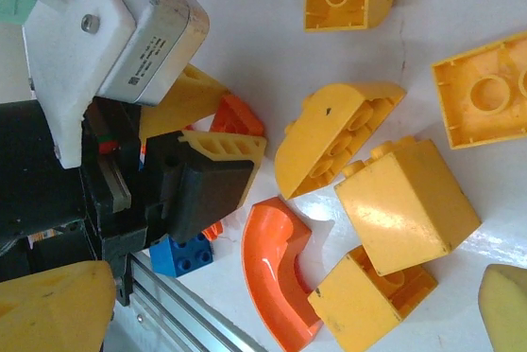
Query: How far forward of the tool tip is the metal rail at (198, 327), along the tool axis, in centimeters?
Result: 15cm
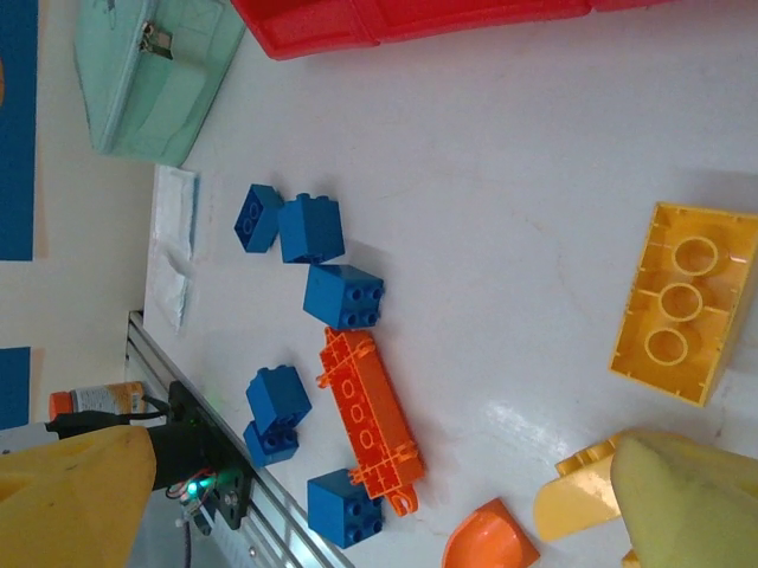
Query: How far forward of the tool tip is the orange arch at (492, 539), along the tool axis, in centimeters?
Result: 8cm
